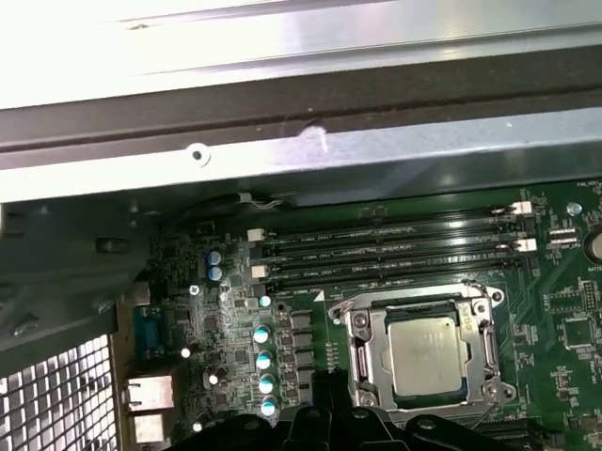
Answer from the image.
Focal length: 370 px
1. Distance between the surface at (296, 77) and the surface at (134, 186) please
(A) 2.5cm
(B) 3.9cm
B
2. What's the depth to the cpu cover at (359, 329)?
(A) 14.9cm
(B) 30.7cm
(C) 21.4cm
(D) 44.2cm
C
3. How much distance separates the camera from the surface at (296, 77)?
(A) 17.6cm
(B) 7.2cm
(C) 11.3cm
B
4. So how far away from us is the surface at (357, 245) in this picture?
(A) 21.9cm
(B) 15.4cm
A
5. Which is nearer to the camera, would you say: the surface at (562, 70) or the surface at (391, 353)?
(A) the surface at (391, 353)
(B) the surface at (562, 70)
B
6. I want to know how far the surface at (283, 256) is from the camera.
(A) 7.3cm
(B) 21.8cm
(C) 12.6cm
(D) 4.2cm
B
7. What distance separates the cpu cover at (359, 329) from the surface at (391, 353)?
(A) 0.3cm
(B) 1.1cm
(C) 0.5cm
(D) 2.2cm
D
